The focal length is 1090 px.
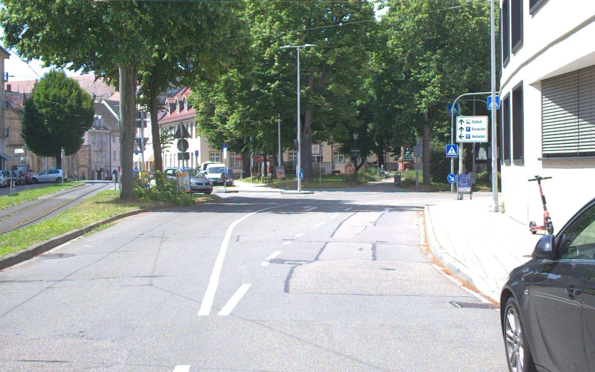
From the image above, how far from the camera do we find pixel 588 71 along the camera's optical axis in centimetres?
2219

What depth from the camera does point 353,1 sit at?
73825 millimetres

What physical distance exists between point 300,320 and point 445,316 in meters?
1.73

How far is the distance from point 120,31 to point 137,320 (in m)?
29.7

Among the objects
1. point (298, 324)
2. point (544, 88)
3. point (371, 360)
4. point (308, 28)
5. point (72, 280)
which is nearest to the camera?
point (371, 360)

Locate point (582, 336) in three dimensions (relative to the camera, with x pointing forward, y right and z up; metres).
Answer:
(6.27, 1.64, -0.86)

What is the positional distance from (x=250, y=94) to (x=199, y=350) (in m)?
64.1

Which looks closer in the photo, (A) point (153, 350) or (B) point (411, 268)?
(A) point (153, 350)

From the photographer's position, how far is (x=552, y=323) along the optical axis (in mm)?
6749

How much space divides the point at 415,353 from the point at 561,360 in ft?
8.68

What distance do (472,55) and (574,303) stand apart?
70.8 meters

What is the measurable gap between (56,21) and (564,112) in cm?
2115

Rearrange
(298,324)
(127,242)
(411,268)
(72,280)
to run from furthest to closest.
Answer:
(127,242) → (411,268) → (72,280) → (298,324)

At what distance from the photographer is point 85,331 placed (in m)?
10.5

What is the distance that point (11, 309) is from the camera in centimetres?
1233

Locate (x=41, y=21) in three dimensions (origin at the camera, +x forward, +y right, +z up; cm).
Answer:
(3852, -904, 578)

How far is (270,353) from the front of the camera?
9.16 metres

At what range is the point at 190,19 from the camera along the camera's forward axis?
40.4 meters

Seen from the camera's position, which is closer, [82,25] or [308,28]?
[82,25]

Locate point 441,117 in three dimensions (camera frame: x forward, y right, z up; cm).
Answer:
(7817, 1031, 484)

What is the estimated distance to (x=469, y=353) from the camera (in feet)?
30.3

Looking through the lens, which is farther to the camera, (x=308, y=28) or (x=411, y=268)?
(x=308, y=28)

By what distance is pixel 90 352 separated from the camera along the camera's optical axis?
9220 millimetres
